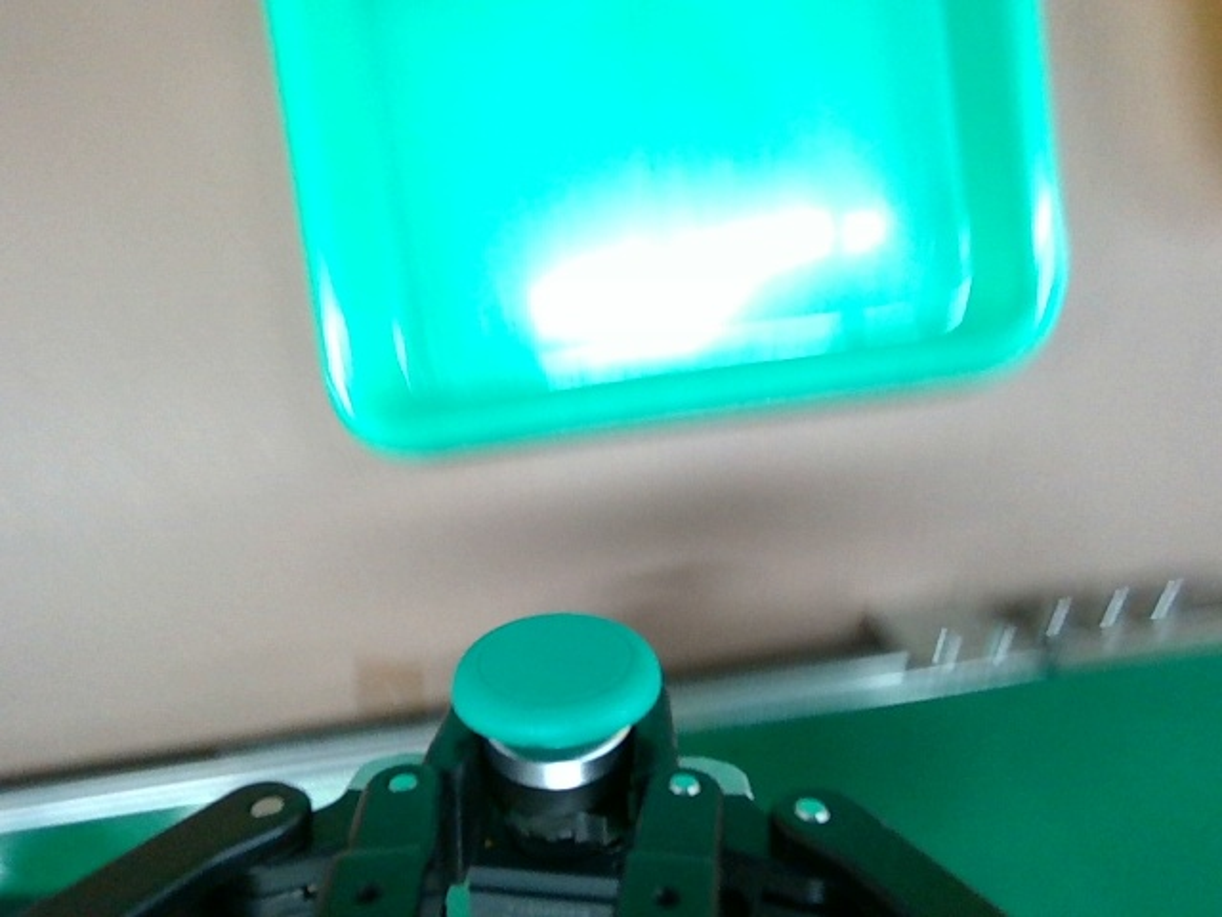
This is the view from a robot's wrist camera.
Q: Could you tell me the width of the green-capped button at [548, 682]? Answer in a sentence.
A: The real width of the green-capped button at [548, 682] is roughly 3.8 cm.
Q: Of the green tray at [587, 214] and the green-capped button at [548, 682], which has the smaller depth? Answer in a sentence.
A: Checking the green tray at [587, 214] against the green-capped button at [548, 682], the one with less depth is the green-capped button.
